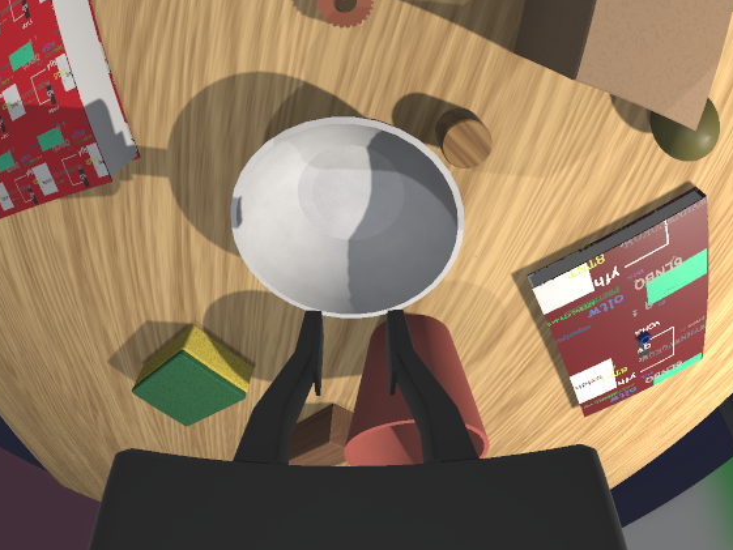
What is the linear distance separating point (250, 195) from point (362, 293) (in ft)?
0.274

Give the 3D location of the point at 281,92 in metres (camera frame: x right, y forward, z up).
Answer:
(-0.043, 0.184, 0.093)

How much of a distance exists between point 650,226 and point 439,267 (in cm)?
15.0

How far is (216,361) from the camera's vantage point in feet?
0.950

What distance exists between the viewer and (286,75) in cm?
17.9

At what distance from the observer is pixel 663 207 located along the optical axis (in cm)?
21.3

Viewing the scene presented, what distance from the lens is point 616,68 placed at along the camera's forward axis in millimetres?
107

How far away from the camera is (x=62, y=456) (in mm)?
561

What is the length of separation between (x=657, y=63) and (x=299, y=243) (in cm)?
19.8

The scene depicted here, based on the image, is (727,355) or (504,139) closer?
(504,139)

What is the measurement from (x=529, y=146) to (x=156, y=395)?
342 mm

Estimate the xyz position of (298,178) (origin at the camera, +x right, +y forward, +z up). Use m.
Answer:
(-0.037, 0.209, 0.052)

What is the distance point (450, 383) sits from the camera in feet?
0.732

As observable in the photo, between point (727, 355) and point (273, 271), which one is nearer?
point (273, 271)

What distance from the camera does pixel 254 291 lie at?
0.268 metres

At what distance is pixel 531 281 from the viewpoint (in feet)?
0.836
